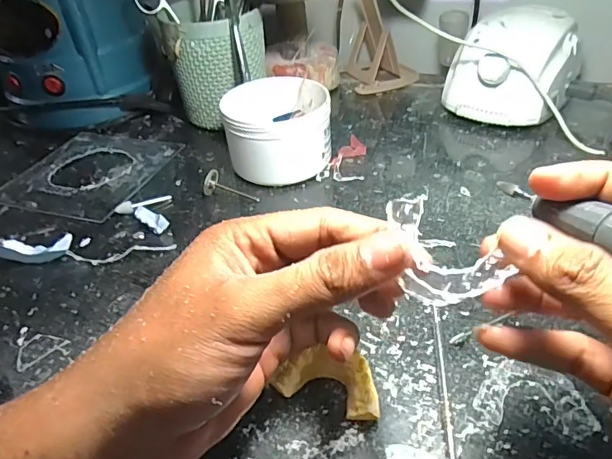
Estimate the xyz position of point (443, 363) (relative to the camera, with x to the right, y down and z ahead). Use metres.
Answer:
(0.076, 0.074, 0.271)

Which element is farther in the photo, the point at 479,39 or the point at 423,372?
the point at 479,39

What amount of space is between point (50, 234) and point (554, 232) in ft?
1.194

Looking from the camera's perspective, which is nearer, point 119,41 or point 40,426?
point 40,426

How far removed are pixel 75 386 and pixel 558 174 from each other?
0.633 feet

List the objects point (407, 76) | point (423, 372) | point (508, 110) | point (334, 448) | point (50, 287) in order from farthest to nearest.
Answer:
point (407, 76) > point (508, 110) > point (50, 287) > point (423, 372) > point (334, 448)

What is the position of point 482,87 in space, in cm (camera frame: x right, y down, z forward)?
(16.7, -13.4, 46.3)

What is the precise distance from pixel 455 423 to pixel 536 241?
0.118m

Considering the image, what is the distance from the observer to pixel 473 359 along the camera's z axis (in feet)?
0.903

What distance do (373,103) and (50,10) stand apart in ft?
1.072

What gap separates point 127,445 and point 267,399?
10.0cm

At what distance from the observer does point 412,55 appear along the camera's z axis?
22.76 inches

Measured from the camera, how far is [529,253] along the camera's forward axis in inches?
6.76

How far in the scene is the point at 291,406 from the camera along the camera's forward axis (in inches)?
10.30

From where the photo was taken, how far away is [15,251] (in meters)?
0.358

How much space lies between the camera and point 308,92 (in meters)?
0.441

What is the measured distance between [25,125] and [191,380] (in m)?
0.483

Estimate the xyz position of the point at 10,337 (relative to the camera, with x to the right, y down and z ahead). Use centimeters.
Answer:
(-18.5, 6.8, 31.4)

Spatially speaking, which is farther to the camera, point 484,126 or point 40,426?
point 484,126

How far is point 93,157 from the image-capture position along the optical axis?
483mm

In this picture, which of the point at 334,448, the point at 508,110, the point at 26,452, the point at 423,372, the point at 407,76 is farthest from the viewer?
the point at 407,76

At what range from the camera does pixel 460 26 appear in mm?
518

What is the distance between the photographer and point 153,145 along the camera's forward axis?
1.641 ft
